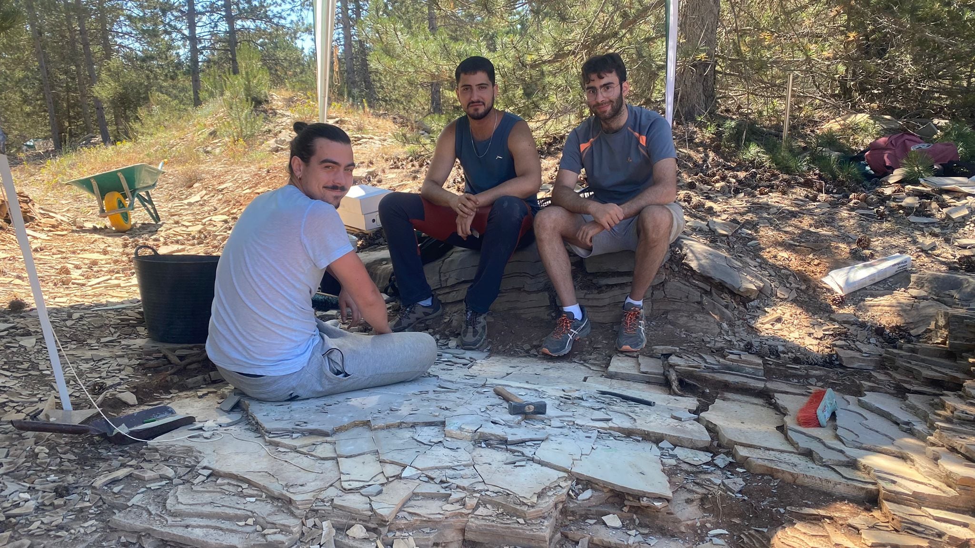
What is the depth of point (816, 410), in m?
2.718
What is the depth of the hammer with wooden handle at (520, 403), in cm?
273.4
